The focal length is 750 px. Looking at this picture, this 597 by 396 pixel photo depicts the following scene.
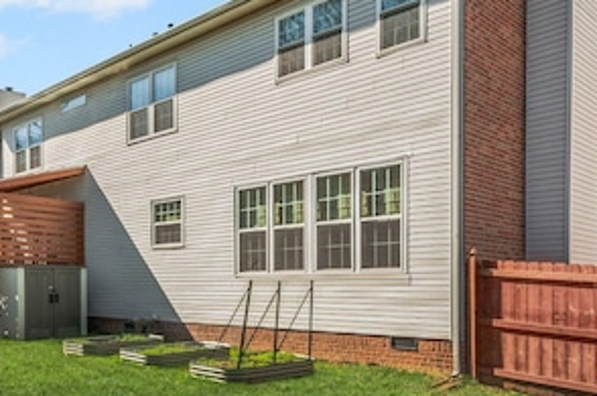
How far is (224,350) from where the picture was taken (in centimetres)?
1273

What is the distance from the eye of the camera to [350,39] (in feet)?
38.9

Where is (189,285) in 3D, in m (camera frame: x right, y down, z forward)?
(-2.14, 1.71, 14.58)

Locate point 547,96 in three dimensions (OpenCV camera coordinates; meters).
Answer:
(3.82, -1.60, 12.25)

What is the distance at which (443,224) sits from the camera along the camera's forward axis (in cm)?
1057

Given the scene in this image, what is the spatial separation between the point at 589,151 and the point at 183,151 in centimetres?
726

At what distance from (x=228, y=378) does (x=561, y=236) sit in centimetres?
557

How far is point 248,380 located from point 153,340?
4.40m

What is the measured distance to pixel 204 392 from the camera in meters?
9.09

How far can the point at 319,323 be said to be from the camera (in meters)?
12.0

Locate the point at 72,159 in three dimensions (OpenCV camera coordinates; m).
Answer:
(-5.74, -0.97, 18.31)

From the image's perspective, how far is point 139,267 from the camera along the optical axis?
1589 cm

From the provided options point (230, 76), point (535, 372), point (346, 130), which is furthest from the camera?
point (230, 76)

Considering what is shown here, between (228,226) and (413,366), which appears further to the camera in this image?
(228,226)

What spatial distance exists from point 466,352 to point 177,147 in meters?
7.28

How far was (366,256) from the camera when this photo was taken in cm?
1148

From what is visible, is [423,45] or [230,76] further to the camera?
[230,76]

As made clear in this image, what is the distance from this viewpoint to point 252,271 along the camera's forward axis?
43.5 feet

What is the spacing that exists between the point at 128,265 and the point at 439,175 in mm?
8102

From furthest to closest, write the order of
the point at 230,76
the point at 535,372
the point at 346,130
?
the point at 230,76 > the point at 346,130 > the point at 535,372

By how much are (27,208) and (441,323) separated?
34.0 feet

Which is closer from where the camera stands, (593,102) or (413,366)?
(413,366)

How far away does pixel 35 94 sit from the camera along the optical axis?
19120mm
